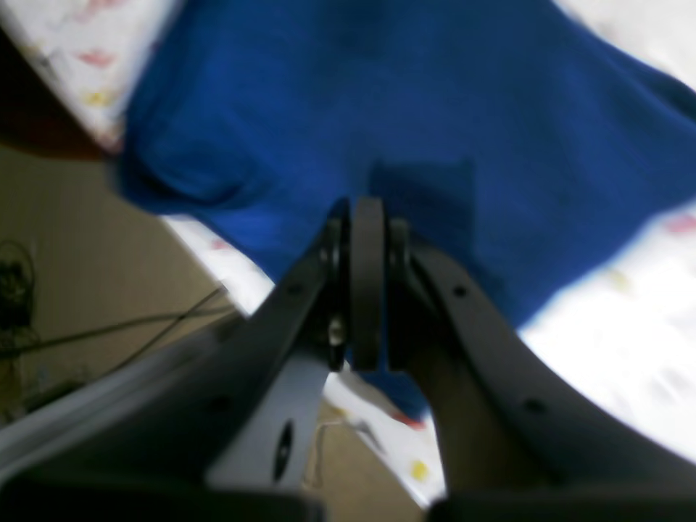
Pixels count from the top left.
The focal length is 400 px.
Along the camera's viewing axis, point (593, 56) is 14.9 centimeters out.
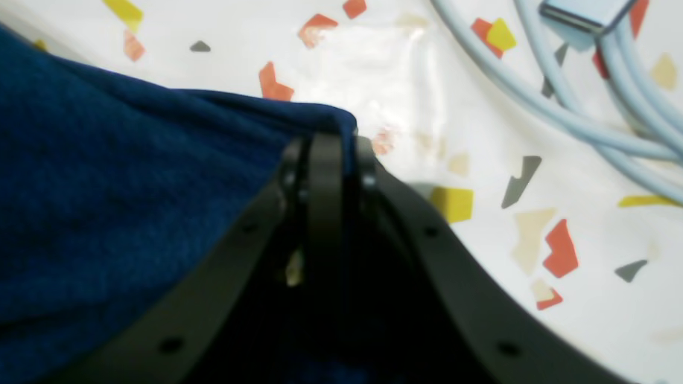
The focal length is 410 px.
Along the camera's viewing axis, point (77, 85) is 10.3 centimeters out.
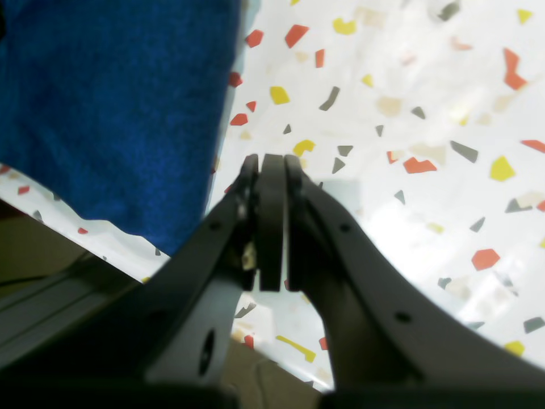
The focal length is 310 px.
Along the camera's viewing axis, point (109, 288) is 30.8 centimeters out.
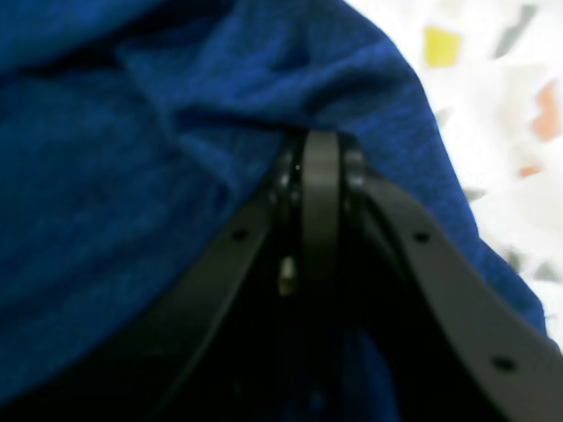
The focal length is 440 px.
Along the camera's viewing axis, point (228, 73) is 10.3 centimeters out.
